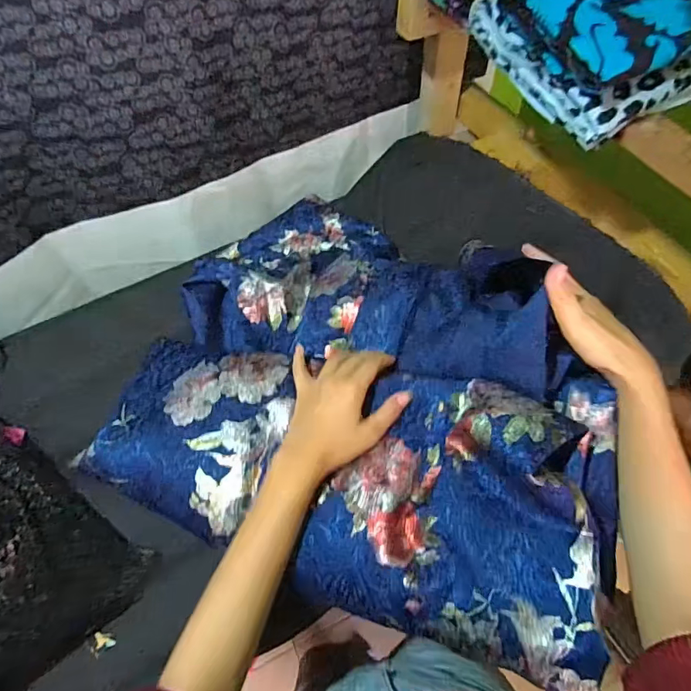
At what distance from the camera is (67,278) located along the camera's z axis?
0.813m

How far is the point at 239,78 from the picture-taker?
27.54 inches

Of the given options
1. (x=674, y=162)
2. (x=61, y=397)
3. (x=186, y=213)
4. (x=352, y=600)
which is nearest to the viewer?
(x=352, y=600)

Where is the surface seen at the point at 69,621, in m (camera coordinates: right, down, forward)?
(-0.254, 0.256, 0.423)

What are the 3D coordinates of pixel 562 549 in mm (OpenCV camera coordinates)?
(165, 156, 353)

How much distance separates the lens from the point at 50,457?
53.3 centimetres

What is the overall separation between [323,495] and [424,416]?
118mm

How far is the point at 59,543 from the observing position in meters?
0.448

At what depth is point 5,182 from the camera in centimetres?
65.5

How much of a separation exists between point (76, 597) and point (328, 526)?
25.2 centimetres

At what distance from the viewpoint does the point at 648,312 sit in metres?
0.591

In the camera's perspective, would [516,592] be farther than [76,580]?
No

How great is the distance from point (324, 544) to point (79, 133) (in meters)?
0.625

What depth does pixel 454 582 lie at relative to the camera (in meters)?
0.356

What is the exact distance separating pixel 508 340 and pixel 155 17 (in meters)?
0.577

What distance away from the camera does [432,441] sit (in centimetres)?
42.0

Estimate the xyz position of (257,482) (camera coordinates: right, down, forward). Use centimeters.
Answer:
(-8.4, 13.2, 44.3)

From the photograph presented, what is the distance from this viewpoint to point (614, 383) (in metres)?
0.379

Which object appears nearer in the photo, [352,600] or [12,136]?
[352,600]

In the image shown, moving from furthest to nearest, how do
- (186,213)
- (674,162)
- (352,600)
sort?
(186,213) → (674,162) → (352,600)

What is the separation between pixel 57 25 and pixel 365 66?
44.1cm

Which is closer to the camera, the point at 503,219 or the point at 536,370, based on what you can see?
the point at 536,370

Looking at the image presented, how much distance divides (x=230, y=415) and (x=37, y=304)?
0.547 m
